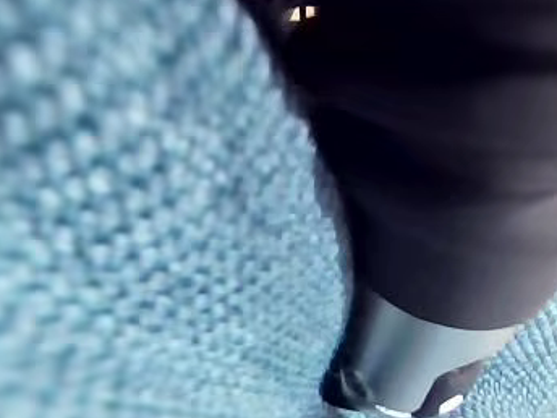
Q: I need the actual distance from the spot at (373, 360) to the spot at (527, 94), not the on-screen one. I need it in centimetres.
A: 4.8 cm
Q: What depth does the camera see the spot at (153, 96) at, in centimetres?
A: 5.2 cm
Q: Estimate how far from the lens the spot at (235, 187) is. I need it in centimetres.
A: 6.2 cm
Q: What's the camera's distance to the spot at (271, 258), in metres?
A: 0.068 m
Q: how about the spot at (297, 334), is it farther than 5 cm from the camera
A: yes
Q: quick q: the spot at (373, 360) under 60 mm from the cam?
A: no
